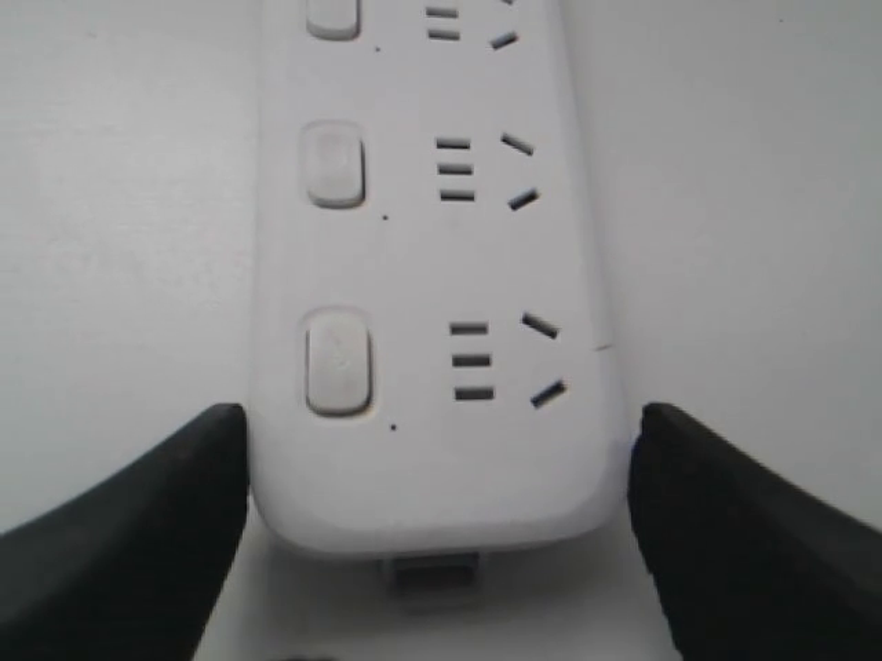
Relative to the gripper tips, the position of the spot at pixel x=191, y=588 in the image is lower.
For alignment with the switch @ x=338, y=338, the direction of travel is left.
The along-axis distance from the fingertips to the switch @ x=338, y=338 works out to 1.3 centimeters.
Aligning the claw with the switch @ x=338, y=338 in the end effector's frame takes 2.0 centimeters left and 2.2 centimeters up.
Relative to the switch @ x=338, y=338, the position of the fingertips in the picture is lower.
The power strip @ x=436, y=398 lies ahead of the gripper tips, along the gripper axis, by 0.6 centimeters.
